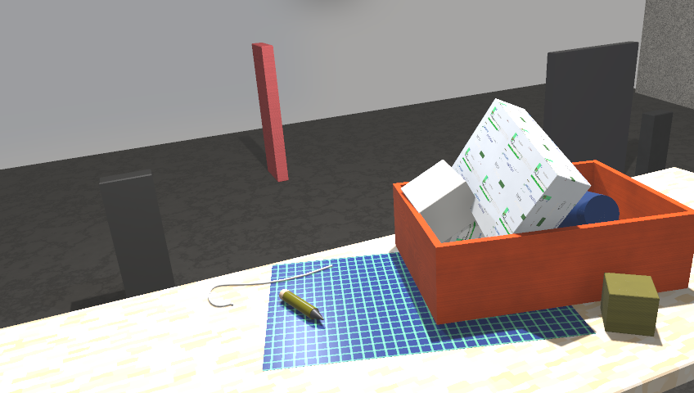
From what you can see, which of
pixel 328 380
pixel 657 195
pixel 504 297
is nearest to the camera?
pixel 328 380

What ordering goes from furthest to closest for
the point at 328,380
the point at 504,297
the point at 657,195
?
the point at 657,195 > the point at 504,297 > the point at 328,380

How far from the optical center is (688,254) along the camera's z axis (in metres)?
0.79

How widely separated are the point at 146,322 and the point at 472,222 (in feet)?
1.71

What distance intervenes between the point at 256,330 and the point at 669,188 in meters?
0.92

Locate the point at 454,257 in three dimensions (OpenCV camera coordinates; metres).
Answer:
(0.144, 0.081, 0.735)

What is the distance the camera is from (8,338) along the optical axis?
81.4 cm

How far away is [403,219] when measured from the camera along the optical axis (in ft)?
2.98

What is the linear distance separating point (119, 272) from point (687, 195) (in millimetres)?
2418

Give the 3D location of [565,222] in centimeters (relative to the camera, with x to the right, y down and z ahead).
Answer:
(34.2, 4.0, 86.1)

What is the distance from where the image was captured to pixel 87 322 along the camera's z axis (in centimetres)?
84.1

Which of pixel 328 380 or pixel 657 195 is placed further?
pixel 657 195

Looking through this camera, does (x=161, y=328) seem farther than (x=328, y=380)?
Yes

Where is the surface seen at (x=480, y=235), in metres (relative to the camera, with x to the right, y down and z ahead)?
(0.213, 0.062, 0.878)

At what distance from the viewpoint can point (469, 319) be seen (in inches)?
30.47

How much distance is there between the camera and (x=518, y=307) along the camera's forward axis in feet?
2.55

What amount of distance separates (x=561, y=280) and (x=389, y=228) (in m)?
2.17

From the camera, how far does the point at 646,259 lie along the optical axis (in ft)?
2.56

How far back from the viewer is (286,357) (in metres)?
0.72

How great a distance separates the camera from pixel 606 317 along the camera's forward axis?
725 millimetres

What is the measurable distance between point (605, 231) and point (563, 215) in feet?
0.22

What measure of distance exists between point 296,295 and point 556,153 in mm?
429

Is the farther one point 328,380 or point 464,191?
point 464,191
